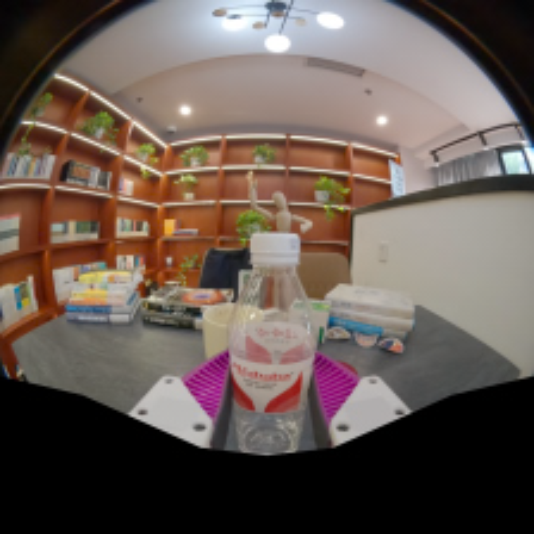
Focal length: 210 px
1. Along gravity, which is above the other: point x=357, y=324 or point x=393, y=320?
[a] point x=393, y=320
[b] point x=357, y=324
[a] point x=393, y=320
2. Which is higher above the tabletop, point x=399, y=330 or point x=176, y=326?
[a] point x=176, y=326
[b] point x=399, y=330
[b] point x=399, y=330
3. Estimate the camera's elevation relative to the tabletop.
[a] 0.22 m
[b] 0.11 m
[a] 0.22 m
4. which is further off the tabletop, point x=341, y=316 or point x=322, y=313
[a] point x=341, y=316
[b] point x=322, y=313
[b] point x=322, y=313
